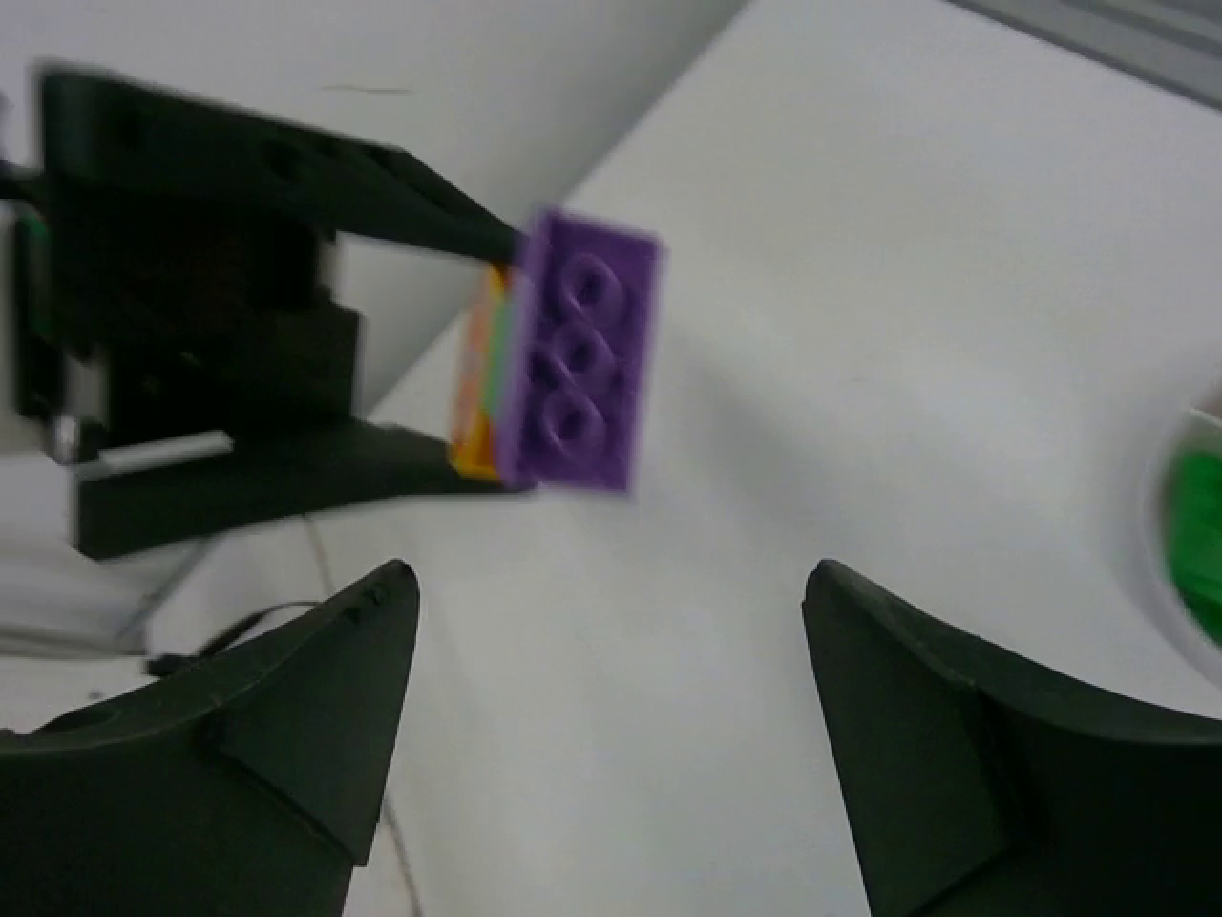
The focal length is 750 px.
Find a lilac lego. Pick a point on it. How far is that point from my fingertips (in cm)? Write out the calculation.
Where the fingertips would meet: pixel (610, 581), depth ≈ 14.9 cm
Lilac lego: pixel (587, 276), depth ≈ 16.9 cm
Forward = object depth - fingertip depth = 16.9 - 14.9 = 2.0 cm
Right of the fingertips ≈ -0.6 cm
Down from the fingertips ≈ -6.5 cm
Total distance = √(forward² + right² + down²) = √(2.0² + (-0.6)² + (-6.5)²) = 6.8 cm
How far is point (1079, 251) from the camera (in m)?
0.419
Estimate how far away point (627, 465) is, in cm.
17.6
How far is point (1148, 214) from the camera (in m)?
0.405
